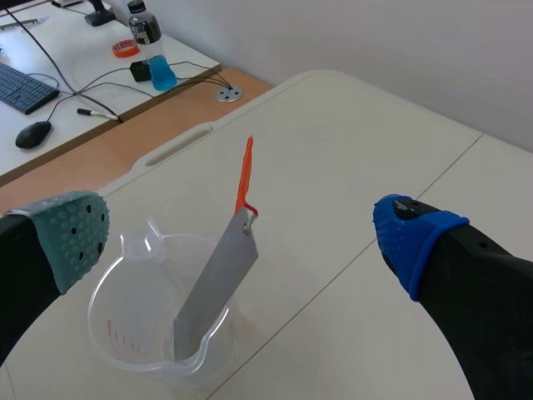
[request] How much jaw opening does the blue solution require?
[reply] Somewhere near 5.6 centimetres.
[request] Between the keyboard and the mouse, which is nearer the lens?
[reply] That would be the mouse.
